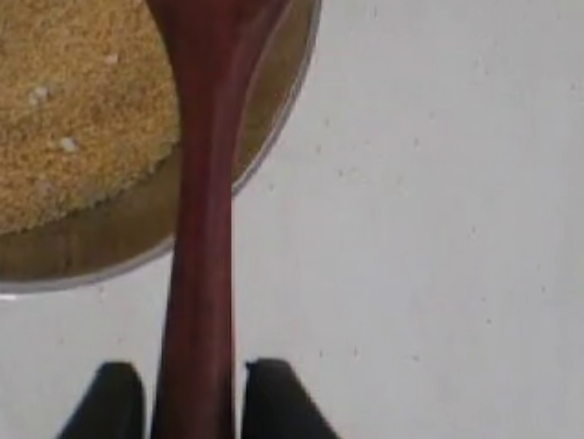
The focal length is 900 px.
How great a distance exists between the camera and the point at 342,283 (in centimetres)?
34.1

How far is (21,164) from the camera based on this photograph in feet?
0.666

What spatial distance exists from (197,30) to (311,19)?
0.091m

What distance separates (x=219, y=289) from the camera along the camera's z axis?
0.109m

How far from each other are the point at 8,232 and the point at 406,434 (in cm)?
23.1

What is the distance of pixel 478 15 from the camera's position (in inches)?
14.26

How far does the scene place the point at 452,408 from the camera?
1.318 ft

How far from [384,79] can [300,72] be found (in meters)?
0.121

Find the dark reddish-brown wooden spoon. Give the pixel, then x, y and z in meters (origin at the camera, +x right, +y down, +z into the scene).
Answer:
(208, 151), at (-0.011, -0.009, 0.119)

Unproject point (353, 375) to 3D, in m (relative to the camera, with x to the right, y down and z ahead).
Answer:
(0.023, 0.060, 0.355)

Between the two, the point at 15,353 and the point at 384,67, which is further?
the point at 384,67

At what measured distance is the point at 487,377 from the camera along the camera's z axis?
415mm

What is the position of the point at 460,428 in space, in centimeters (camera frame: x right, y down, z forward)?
(7.2, 9.1, 40.9)

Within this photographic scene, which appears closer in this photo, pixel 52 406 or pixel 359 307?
pixel 52 406

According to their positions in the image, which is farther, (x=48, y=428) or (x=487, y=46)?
(x=487, y=46)

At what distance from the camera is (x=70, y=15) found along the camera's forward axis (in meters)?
0.205

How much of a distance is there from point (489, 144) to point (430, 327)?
0.079m

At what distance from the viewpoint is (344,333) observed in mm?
347
